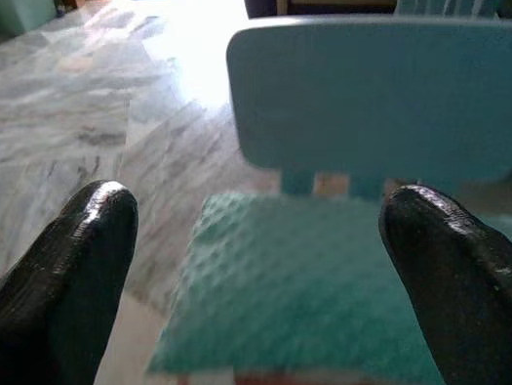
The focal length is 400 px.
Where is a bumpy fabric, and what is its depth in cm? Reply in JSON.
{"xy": [290, 285], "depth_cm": 41.4}
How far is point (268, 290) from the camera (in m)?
0.417
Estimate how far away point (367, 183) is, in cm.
54.6
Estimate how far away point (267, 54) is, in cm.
46.8
